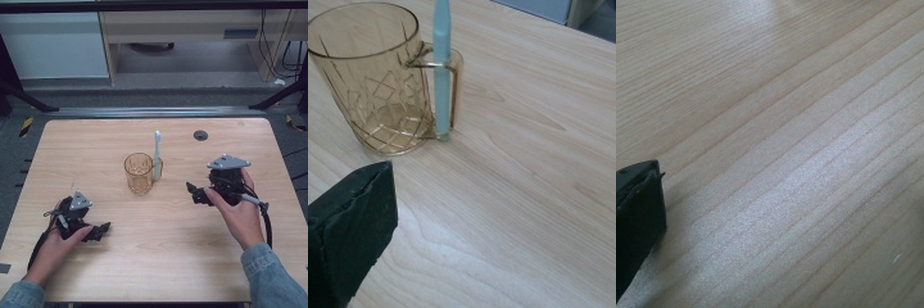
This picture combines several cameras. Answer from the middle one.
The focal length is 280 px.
Input: Of the point at 521,46 and the pale blue toothbrush at 442,71, which sits deeper in the scene? Use a full sentence.
Output: Of the point at 521,46 and the pale blue toothbrush at 442,71, the one sitting further away is the point at 521,46.
Input: From where the camera stands, is the point at 320,95 or the point at 327,154 closer? Use a full sentence.
Output: Looking at the point at 320,95 and the point at 327,154, the camera sits closer to the point at 327,154.
Input: If I'm looking through this camera, how far away is the point at 578,157? In metres, please. Use a full sentence.
Output: Judging by eye, the point at 578,157 is 0.243 m from the camera.
Input: What distance is the point at 399,268 from the camera at? In metres, please. Use a full sentence.
Output: The distance between the lens and the point at 399,268 is 0.197 m.
Input: what depth is the point at 516,270 at
In metres, please. Use a full sentence.
Output: The camera sees the point at 516,270 at a depth of 0.189 m.
